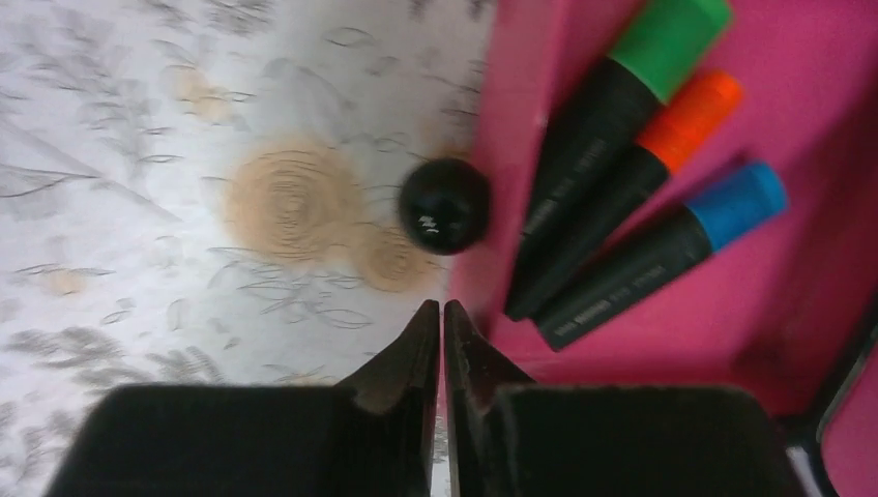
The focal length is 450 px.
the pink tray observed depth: 8.5 inches
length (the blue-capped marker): 4.2 inches
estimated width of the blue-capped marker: 0.9 inches
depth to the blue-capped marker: 6.6 inches
